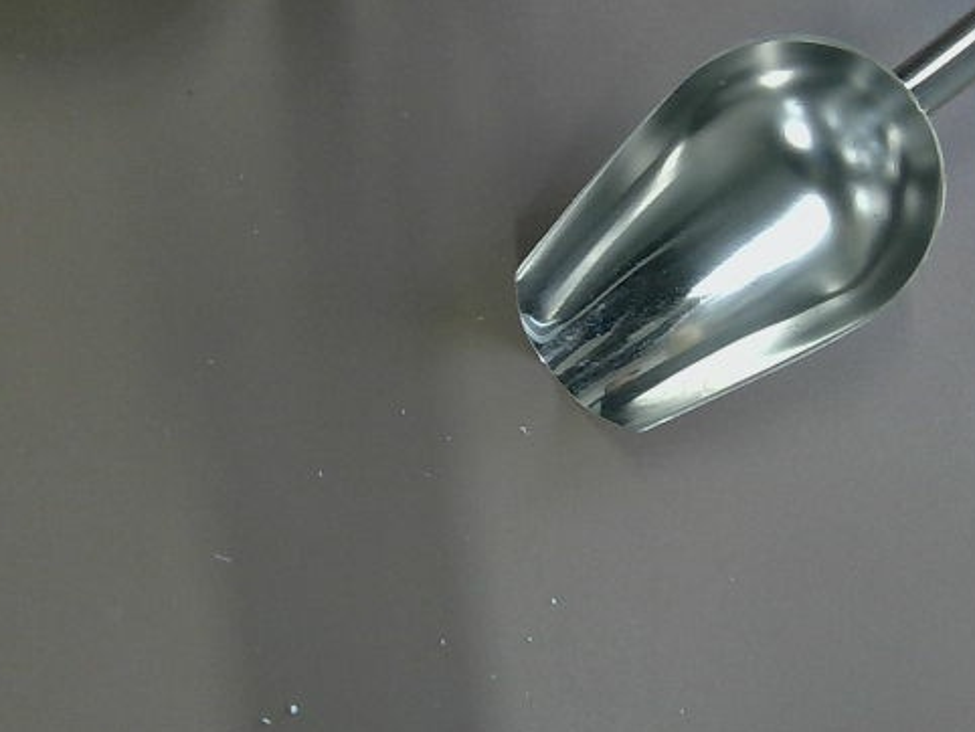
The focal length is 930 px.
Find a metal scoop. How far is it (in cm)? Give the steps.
Position in the image: (769, 205)
Edges: (774, 39), (940, 216)
Size in pixels = √((940 - 774)² + (216 - 39)²) = 243 px
Real size ≈ 7.6 cm
Depth = focal length · real size / size in pixels = 930 · 7.6 / 243 = 29.1 cm
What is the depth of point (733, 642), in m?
0.338
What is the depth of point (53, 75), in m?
0.336
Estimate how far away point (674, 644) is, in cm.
33.8
